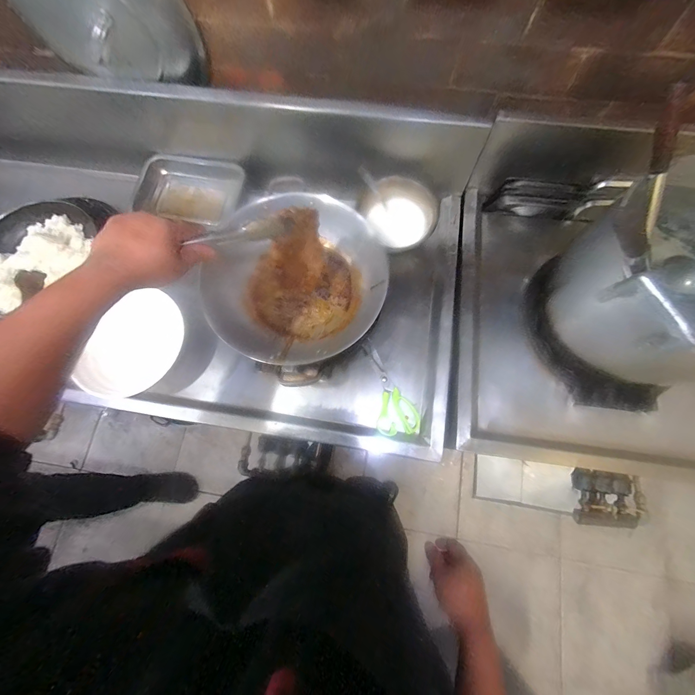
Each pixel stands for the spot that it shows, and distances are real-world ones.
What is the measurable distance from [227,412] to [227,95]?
2.238 feet

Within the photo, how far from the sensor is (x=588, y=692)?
3.661 ft

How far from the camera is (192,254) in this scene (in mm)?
404

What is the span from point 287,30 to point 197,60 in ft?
0.644

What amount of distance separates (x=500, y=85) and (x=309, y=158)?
45.2 centimetres

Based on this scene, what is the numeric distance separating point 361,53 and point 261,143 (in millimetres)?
326

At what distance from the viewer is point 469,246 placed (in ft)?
2.431

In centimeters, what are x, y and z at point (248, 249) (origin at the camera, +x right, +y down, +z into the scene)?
(-21.7, -21.3, 67.7)

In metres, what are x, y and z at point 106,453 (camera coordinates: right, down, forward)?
(-1.067, 0.470, 1.374)

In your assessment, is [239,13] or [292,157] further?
[292,157]

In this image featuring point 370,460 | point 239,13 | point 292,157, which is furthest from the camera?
point 370,460

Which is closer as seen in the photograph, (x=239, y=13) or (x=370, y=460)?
(x=239, y=13)

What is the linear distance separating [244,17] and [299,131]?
228 millimetres

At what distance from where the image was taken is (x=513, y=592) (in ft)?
3.898

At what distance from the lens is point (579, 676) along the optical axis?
1.109 m

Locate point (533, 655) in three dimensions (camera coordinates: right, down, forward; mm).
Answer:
(665, 1099, 1105)

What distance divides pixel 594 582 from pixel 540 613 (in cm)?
25.0

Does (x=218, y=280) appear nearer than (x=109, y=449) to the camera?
Yes

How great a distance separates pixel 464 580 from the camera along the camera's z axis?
0.453m

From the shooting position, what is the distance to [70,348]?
0.330 m

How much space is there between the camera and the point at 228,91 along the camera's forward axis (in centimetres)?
66.7

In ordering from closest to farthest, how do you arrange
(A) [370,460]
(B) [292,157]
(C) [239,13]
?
(C) [239,13]
(B) [292,157]
(A) [370,460]

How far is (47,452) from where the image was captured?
1.316 meters
